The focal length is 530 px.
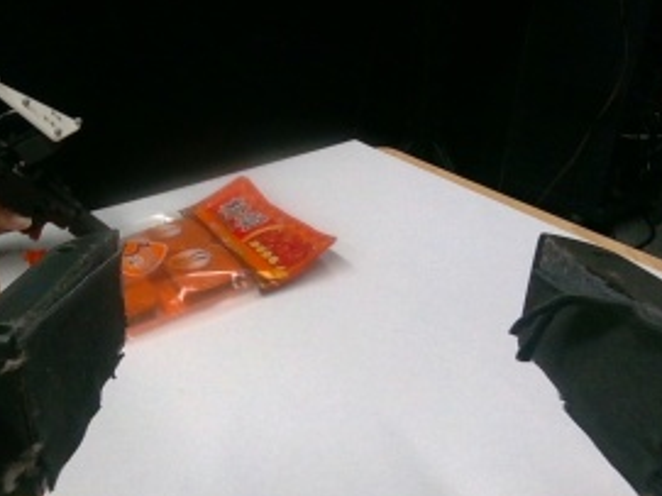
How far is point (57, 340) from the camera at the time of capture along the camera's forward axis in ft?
0.230

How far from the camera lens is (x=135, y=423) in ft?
1.102

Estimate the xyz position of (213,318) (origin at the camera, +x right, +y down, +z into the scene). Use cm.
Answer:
(-9.7, 5.8, 43.0)

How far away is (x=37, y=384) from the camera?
0.065 m

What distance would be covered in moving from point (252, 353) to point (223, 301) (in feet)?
0.231

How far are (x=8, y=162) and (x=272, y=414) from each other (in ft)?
1.040

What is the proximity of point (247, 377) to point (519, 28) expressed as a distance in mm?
1337

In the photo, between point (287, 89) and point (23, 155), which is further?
point (287, 89)

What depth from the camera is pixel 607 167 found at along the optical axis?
63.59 inches

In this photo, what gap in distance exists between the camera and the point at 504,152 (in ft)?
5.296

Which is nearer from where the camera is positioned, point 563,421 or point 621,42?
point 563,421

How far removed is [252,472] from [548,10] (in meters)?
1.414

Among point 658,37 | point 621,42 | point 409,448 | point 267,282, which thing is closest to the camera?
point 409,448

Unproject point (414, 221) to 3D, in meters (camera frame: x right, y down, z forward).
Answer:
(0.085, -0.029, 0.572)

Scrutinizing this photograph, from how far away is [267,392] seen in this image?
1.192 ft

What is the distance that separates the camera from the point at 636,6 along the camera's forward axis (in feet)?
4.494

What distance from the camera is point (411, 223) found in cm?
56.5

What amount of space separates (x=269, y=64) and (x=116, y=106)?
42.7 centimetres

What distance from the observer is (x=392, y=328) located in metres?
0.422

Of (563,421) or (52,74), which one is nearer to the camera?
(563,421)

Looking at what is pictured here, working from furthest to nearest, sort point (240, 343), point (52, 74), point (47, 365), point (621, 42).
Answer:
point (621, 42)
point (52, 74)
point (240, 343)
point (47, 365)

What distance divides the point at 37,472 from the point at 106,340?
0.024 meters

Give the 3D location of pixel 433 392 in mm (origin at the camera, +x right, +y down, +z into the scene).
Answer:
(67, 96, 366)
